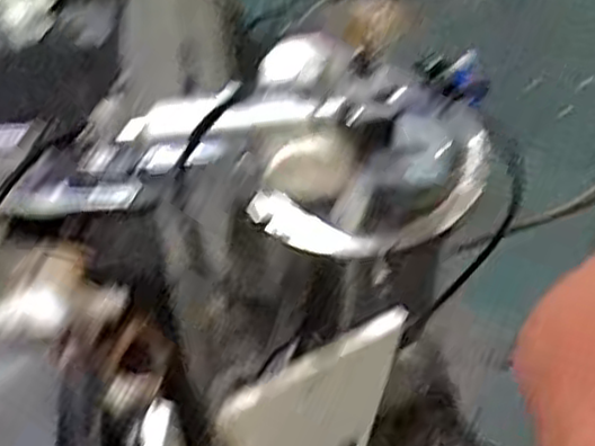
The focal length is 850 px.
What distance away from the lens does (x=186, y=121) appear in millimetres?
683

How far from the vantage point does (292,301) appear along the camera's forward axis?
58.58 inches

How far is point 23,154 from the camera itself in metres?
0.685

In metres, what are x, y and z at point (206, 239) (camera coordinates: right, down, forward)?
(-0.155, 0.028, 1.453)

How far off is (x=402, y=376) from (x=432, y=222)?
1.742 ft

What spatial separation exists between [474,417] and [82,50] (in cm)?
117.8

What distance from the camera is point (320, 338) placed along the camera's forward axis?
152.8 centimetres

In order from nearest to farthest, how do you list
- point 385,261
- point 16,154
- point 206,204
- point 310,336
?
point 16,154 < point 385,261 < point 206,204 < point 310,336

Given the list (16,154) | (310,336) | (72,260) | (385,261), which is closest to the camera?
(16,154)

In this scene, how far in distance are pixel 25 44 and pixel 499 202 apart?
2.440ft

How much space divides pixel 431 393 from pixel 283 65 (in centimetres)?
101.6

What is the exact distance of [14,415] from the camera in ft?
1.585

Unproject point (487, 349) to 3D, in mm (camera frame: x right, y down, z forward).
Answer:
(350, 233, 1574)

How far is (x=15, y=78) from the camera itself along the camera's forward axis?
2.285 feet

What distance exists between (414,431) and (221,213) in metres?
0.590

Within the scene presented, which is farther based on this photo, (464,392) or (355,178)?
(464,392)

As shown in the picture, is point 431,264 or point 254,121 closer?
point 254,121

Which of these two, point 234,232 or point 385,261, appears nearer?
point 385,261

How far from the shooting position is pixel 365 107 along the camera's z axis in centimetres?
68.9

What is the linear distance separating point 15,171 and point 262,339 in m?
0.915

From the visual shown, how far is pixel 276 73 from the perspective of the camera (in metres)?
0.774

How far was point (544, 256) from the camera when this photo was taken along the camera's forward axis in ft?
4.754

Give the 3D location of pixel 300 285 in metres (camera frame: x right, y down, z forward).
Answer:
(0.005, 0.107, 1.466)
